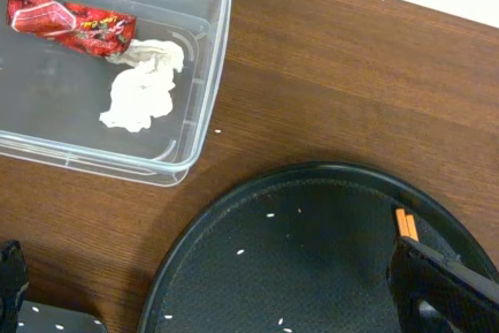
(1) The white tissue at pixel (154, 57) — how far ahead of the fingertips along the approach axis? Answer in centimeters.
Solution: 29.3cm
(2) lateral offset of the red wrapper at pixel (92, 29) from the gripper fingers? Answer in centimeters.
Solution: 12.1cm left
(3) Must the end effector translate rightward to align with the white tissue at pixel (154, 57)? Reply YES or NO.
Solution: NO
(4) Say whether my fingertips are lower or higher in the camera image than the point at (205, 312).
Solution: higher
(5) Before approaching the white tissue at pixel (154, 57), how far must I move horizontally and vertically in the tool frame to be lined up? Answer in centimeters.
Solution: 5.6cm left / 3.0cm down
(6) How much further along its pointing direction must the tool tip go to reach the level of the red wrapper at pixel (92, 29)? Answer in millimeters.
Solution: 314mm
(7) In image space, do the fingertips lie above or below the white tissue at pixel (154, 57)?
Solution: below
